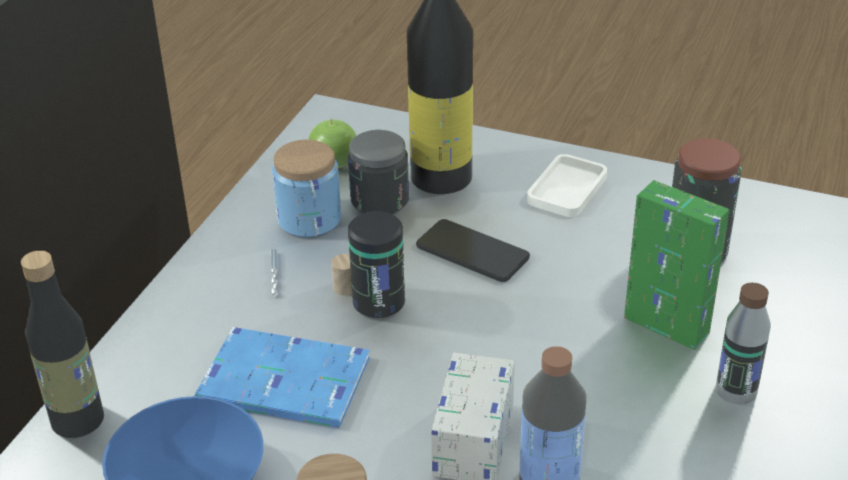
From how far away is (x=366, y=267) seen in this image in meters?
1.526

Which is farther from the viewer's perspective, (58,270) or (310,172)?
(58,270)

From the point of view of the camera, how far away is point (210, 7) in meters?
3.622

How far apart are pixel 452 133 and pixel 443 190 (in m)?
0.093

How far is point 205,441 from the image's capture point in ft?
4.620

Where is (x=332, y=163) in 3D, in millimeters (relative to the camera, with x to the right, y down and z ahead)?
(-120, -100, 1669)

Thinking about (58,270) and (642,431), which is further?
(58,270)

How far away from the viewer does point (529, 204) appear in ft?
5.776

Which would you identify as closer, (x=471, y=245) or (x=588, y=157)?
(x=471, y=245)

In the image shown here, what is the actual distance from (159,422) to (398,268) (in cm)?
33.8

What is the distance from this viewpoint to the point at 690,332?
1.511 metres

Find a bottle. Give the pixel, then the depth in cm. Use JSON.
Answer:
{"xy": [552, 420], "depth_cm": 126.6}

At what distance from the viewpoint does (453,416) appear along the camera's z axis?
1.345 m

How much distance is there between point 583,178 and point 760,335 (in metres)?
0.477

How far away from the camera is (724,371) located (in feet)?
4.710

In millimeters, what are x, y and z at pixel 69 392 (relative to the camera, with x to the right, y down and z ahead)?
(-385, 165, 1385)

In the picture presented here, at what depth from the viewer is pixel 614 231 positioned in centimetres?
170.9

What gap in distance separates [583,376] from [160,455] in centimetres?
49.0
